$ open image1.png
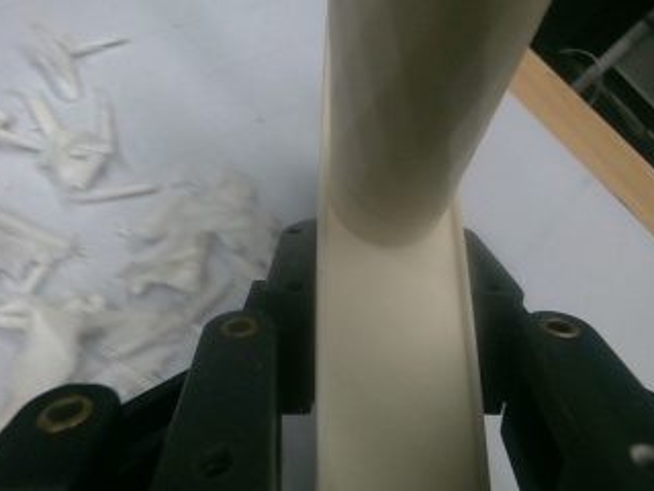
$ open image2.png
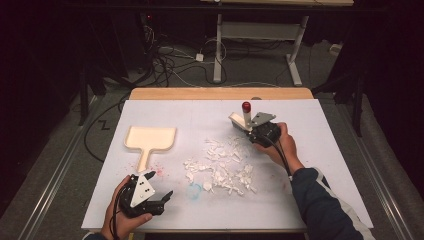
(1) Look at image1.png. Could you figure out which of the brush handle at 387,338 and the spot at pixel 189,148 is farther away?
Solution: the spot at pixel 189,148
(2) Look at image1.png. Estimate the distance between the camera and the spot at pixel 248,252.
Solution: 6.3in
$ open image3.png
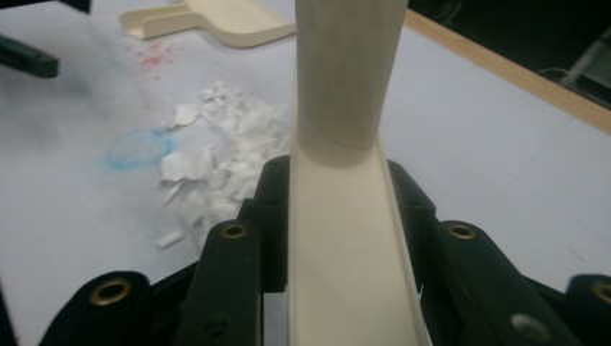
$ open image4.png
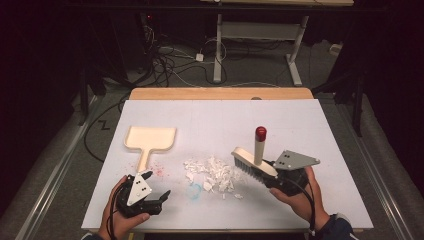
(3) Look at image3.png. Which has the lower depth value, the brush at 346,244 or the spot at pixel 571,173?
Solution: the brush at 346,244
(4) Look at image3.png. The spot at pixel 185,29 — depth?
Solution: 14.6in
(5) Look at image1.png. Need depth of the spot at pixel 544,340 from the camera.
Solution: 2.7in
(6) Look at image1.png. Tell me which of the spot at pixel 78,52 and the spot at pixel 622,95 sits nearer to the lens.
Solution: the spot at pixel 78,52
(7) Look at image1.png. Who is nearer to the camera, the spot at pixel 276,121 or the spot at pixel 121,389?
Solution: the spot at pixel 121,389
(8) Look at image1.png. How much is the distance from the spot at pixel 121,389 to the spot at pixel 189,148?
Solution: 3.6in
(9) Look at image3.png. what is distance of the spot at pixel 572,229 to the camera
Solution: 9.7in
